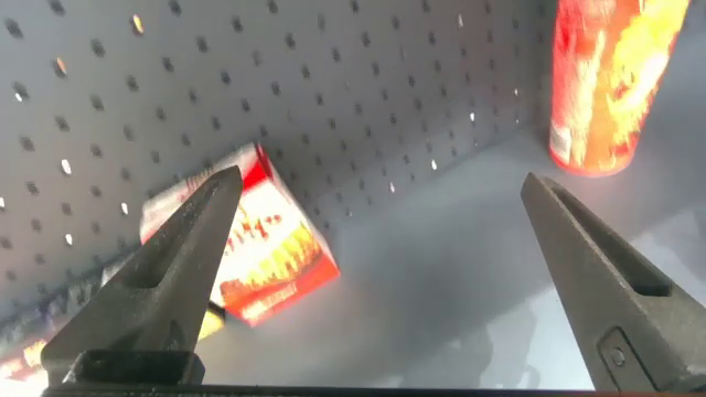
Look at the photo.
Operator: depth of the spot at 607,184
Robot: 314 mm
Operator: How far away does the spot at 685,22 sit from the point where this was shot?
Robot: 384 mm
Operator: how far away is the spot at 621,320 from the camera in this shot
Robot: 78 mm
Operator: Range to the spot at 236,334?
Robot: 337 mm
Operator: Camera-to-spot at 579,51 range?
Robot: 241 mm
